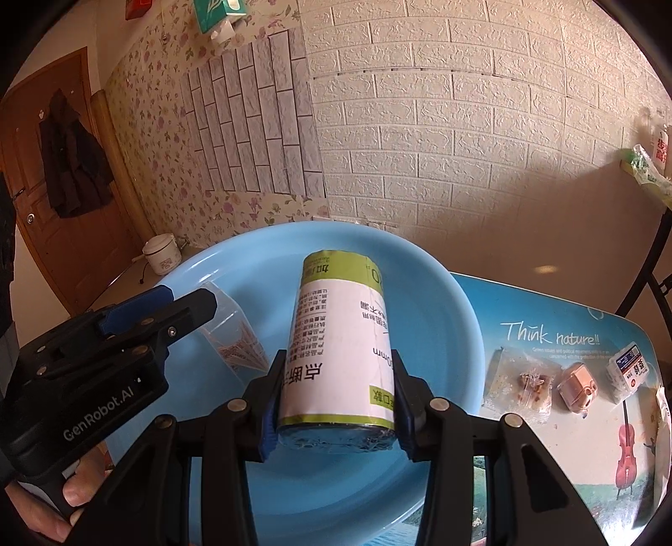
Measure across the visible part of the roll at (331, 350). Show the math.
Physical size ≈ 4.0 cm
Edges: (287, 350), (390, 350)
Size in the image = 390 - 287 = 103 px
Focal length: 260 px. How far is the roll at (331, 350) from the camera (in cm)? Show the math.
Distance from the camera = focal length * physical size / size in the image = 260 * 4.0 / 103 = 10.1 cm
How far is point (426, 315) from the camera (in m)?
0.167
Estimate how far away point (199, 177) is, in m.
1.022
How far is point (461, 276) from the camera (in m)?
0.304
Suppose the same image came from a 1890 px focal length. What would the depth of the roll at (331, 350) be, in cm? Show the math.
Distance from the camera = focal length * physical size / size in the image = 1890 * 4.0 / 103 = 73.4 cm
